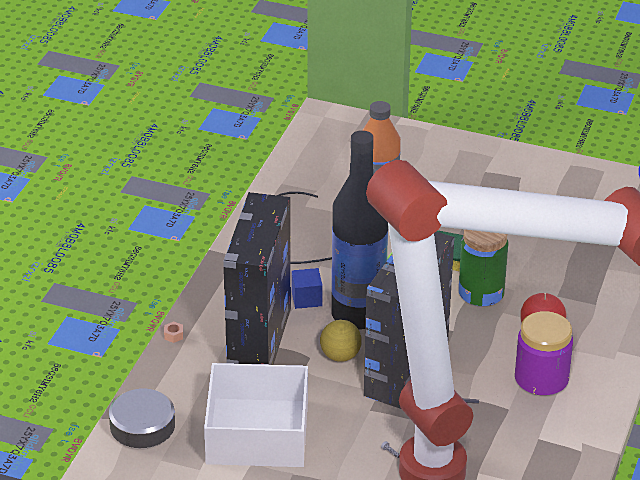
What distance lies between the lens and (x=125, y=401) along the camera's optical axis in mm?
2616

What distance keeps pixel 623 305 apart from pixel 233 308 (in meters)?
0.576

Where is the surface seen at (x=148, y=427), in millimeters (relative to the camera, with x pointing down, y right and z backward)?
(241, -221, -2578)

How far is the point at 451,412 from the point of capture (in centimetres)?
245.6

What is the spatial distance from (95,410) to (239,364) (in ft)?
4.312

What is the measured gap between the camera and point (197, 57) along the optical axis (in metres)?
4.863

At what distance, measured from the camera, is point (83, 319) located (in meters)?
4.103

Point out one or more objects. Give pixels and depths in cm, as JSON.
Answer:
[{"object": "jar", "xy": [483, 267], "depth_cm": 277.1}, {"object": "ball", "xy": [340, 340], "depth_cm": 269.4}]

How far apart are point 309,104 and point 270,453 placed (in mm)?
816

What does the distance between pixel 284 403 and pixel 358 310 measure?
186mm

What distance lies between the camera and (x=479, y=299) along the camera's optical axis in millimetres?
2808

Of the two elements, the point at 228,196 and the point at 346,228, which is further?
the point at 228,196

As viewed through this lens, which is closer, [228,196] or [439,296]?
[439,296]

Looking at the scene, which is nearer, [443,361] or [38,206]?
[443,361]

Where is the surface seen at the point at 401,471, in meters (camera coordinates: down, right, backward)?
(0.294, 0.103, -2.544)

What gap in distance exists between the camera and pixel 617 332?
2781 mm

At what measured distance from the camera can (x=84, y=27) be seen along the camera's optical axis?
496.6 cm

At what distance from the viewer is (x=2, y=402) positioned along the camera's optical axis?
390.8 centimetres
